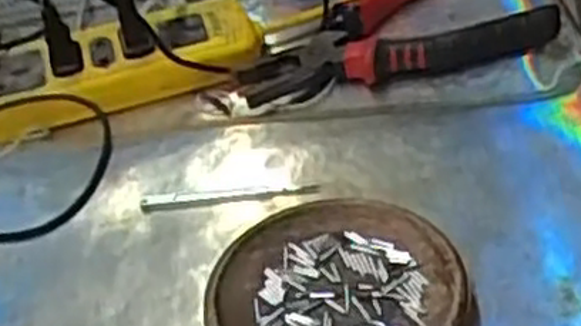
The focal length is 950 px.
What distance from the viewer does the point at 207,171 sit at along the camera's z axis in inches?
20.38

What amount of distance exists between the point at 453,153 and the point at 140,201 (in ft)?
0.55

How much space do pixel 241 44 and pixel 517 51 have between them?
0.556 feet

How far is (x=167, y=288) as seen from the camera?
0.47 metres

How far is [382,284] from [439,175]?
3.13 inches

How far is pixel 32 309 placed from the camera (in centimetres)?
47.2

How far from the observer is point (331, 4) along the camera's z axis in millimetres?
604

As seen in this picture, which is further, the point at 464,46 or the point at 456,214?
the point at 464,46

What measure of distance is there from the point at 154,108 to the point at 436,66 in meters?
0.17

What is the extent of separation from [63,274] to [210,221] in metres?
0.08

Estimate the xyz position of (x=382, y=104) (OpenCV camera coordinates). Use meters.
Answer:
(0.054, -0.034, 0.554)

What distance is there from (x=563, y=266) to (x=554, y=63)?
17.9 centimetres

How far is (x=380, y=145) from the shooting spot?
20.23 inches

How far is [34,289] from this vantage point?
1.576 ft

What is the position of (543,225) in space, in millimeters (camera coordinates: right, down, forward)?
(122, 30, 455)

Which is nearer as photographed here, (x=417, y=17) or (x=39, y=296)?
(x=39, y=296)

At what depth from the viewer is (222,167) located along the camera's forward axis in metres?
0.51

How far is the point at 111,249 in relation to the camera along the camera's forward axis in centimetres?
49.2

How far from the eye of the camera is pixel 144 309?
45.9 cm

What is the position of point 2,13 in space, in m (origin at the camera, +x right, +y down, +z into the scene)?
(-0.190, -0.099, 0.648)

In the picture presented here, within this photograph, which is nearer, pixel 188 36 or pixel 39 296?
pixel 39 296
